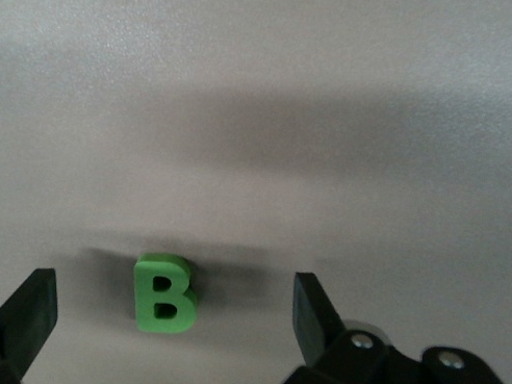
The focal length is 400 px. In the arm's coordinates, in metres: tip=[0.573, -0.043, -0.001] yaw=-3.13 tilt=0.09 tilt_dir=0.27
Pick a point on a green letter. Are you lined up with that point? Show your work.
Green letter: at (167, 305)
Where the gripper would land: (175, 291)
Offset right in the picture ≈ -0.004 m
Offset up in the picture ≈ -0.008 m
Picture right, in the arm's axes = (cos(yaw), sin(yaw)) = (cos(-3.13), sin(-3.13)) = (-1.000, -0.012)
Picture up, in the arm's axes = (-sin(yaw), cos(yaw)) = (0.012, -1.000)
Move = offset right × picture right + offset up × picture up = -0.004 × (-1.000, -0.012) + (-0.008) × (0.012, -1.000) = (0.004, 0.008) m
Goal = tip + move = (0.573, -0.043) + (0.004, 0.008) = (0.577, -0.035) m
Distance to move = √(0.004² + 0.008²) = 0.009 m
Lined up (within 0.02 m)? 0.009 < 0.02, so yes
